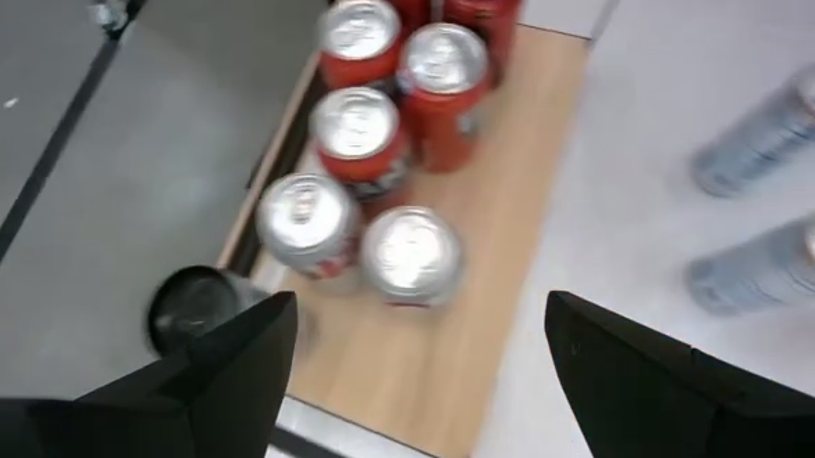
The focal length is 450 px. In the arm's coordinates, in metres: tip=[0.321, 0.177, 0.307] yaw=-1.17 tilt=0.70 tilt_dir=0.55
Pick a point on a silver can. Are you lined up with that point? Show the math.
Silver can: pixel (414, 249)
Where the gripper would land if lowered vertically: (433, 365)
Offset right in the image ≈ -0.007 m
Offset up in the image ≈ 0.058 m
Image right, in the arm's axes = (cos(yaw), sin(yaw)) = (cos(-1.17), sin(-1.17)) = (0.390, -0.921)
Image up, in the arm's axes = (-sin(yaw), cos(yaw)) = (0.921, 0.390)
Move = offset right × image right + offset up × image up = -0.007 × (0.390, -0.921) + 0.058 × (0.921, 0.390) = (0.051, 0.029) m
Target = tip + move = (0.321, 0.177) + (0.051, 0.029) = (0.372, 0.206) m
Distance to move = √(0.051² + 0.029²) = 0.059 m
Lined up (within 0.02 m)? 0.059 ≥ 0.02, so no
